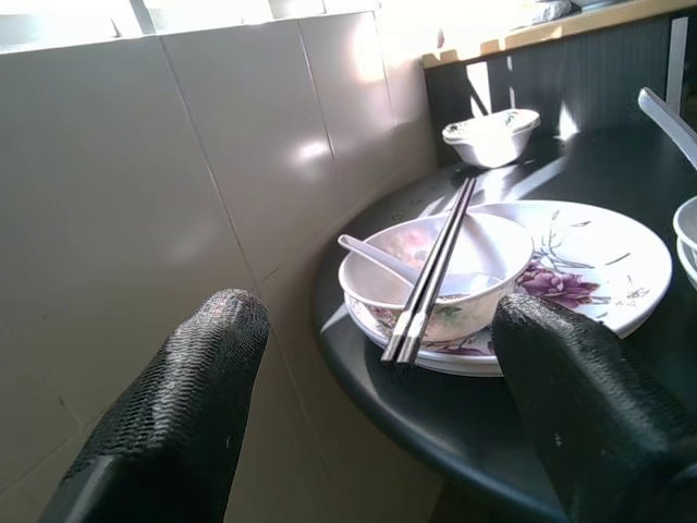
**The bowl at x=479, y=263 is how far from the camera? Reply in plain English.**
The distance from the camera to the bowl at x=479, y=263 is 35.1 centimeters.

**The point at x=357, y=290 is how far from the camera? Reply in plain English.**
The distance from the camera to the point at x=357, y=290 is 32.2 centimeters.

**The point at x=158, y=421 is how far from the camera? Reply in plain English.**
The distance from the camera to the point at x=158, y=421 is 5.9 centimeters.

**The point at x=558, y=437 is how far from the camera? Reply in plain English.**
The distance from the camera to the point at x=558, y=437 is 7.4 centimeters.

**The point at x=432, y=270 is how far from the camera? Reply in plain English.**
The distance from the camera to the point at x=432, y=270 is 28.7 centimeters.

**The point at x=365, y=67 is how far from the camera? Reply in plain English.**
The distance from the camera to the point at x=365, y=67 is 63.3 centimeters.

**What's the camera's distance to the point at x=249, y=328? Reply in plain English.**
Looking through the camera, the point at x=249, y=328 is about 9.0 centimeters away.

